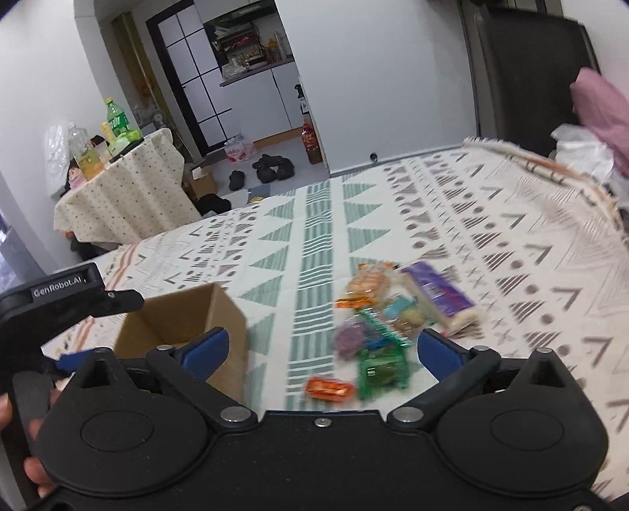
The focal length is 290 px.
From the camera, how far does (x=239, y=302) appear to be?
1.454 ft

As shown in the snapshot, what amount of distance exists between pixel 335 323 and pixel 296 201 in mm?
361

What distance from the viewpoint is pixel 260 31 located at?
231.7 centimetres

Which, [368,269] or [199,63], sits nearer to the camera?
[368,269]

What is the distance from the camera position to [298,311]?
40.0cm

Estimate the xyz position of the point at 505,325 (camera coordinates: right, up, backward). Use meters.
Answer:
(0.207, -0.076, -0.280)

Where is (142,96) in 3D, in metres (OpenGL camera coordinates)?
(-2.045, 1.840, -2.501)

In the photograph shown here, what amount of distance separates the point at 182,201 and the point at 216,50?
2.498 meters

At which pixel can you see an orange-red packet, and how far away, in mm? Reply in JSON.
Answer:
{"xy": [329, 388], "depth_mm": 273}

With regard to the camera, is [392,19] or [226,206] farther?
[226,206]

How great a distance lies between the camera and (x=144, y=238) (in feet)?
3.037

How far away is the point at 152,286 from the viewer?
575 millimetres

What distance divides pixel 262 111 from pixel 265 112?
0.086 feet

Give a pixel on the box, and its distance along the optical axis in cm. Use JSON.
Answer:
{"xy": [189, 318], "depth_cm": 36.5}

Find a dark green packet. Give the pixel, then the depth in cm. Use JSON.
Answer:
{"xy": [382, 372], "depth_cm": 26.4}

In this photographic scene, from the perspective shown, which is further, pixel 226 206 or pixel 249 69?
pixel 249 69

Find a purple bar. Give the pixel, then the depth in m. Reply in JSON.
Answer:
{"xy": [440, 299], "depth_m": 0.309}

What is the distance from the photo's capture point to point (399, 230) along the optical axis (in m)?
0.464

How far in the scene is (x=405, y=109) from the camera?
4.573 ft

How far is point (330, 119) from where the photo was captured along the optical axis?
1450mm

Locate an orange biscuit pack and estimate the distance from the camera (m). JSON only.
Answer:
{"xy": [364, 285], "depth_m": 0.349}

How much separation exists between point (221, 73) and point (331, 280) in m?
3.044
